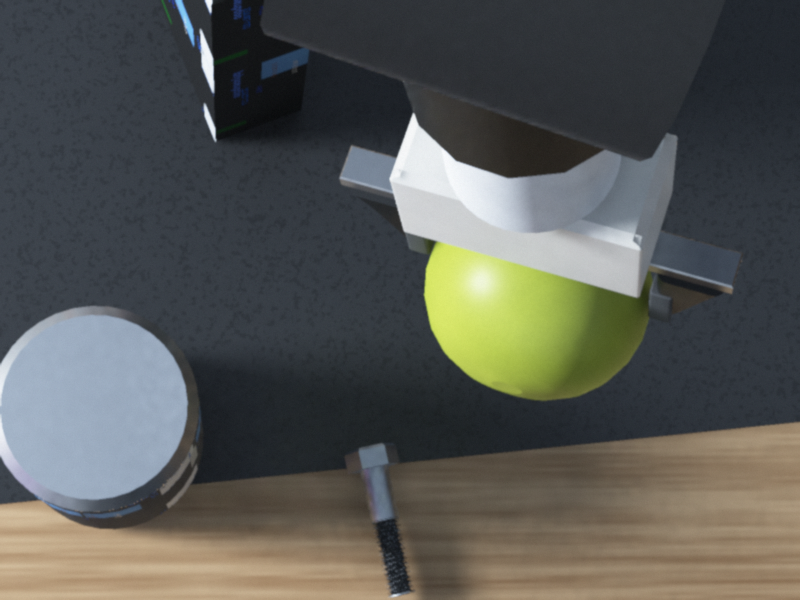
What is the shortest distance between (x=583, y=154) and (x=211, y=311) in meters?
0.369

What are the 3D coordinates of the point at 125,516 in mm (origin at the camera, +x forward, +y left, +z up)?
(722, 103, -81)

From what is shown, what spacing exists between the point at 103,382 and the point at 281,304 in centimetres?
13.7

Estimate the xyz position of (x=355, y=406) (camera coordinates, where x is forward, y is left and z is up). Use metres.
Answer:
(0.802, 0.019, -0.044)

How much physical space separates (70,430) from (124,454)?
0.021m

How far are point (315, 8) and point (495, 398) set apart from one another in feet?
1.437

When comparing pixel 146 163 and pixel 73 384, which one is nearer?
pixel 73 384

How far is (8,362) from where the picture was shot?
685mm

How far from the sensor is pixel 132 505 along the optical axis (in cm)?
68.7

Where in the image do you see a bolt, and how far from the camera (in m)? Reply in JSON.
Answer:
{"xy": [382, 509], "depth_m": 0.780}

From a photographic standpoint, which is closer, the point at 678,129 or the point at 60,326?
the point at 60,326

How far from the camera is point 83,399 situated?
0.683 m

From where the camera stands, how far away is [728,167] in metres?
0.834

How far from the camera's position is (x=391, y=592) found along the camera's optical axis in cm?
77.7

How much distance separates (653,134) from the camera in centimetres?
39.0

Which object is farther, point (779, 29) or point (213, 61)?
point (779, 29)

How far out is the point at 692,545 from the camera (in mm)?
805

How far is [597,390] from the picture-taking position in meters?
0.812
